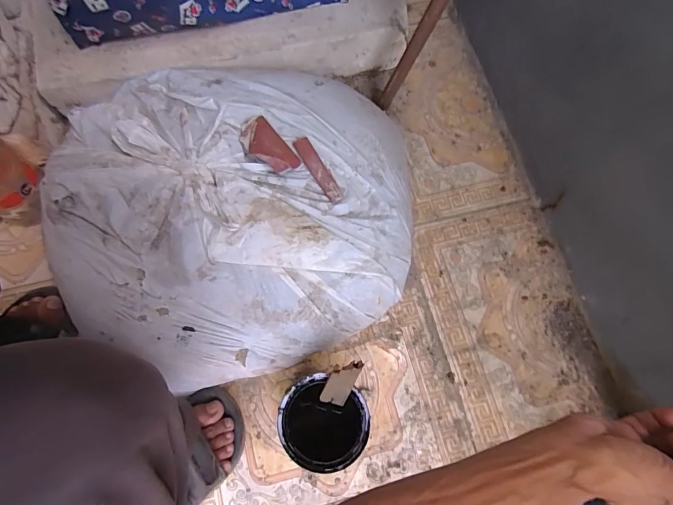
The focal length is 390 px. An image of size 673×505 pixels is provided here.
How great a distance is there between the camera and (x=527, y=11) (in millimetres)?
615

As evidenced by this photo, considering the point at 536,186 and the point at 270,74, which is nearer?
the point at 270,74

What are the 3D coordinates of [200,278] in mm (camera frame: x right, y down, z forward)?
(-177, 34, 489)

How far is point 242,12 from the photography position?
0.597 meters

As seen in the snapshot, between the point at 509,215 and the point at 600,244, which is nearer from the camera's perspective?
the point at 600,244

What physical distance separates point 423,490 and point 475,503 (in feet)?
0.120

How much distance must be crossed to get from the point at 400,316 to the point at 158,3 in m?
0.563

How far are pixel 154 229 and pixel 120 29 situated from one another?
0.311 m

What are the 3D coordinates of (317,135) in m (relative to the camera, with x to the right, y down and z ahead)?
(-0.028, -0.164, 0.545)

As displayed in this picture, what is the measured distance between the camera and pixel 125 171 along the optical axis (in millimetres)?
517

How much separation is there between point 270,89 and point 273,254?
0.853ft

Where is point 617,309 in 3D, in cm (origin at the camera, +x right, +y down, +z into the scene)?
(38.3, 7.9, 56.0)

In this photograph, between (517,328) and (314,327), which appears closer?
(314,327)

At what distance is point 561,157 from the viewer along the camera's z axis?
1.985ft

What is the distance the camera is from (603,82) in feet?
1.704

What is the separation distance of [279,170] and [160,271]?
208mm

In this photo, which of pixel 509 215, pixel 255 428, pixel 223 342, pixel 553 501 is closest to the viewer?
pixel 553 501

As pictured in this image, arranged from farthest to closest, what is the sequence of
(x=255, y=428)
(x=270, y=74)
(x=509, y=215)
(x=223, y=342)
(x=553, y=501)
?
1. (x=509, y=215)
2. (x=270, y=74)
3. (x=255, y=428)
4. (x=223, y=342)
5. (x=553, y=501)

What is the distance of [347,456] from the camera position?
43.6 cm

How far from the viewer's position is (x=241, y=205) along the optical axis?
498mm

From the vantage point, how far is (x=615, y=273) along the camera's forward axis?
1.809ft

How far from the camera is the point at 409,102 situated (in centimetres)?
71.1

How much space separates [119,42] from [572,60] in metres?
0.671
